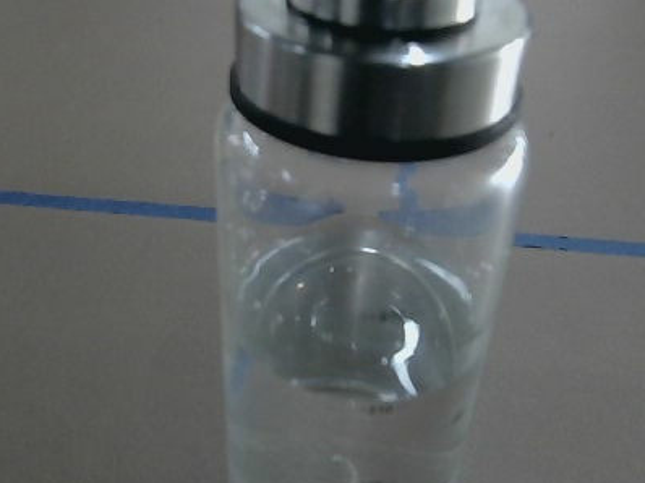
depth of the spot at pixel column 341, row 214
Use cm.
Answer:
The estimated depth of the spot at pixel column 341, row 214 from the camera is 13 cm.
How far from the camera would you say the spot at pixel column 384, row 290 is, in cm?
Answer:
From the viewpoint of this photo, the spot at pixel column 384, row 290 is 14 cm away.
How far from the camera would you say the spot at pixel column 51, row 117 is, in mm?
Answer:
Looking through the camera, the spot at pixel column 51, row 117 is about 409 mm away.
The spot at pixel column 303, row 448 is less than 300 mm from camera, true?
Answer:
Yes
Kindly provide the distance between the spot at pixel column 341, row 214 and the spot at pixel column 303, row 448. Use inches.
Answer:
The straight-line distance between the spot at pixel column 341, row 214 and the spot at pixel column 303, row 448 is 2 in.
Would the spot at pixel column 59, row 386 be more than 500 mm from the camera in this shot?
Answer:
No
